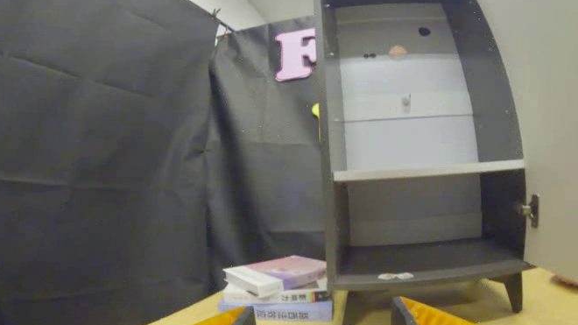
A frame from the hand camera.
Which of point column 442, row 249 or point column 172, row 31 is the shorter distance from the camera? Point column 442, row 249 is nearer.
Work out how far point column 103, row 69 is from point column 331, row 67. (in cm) That's roughly 83.9 centimeters.
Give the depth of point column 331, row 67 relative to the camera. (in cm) I'd say 55.1 centimeters.
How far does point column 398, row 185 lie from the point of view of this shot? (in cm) 69.8 centimeters or so.
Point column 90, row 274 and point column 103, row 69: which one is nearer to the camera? Point column 90, row 274, I think.
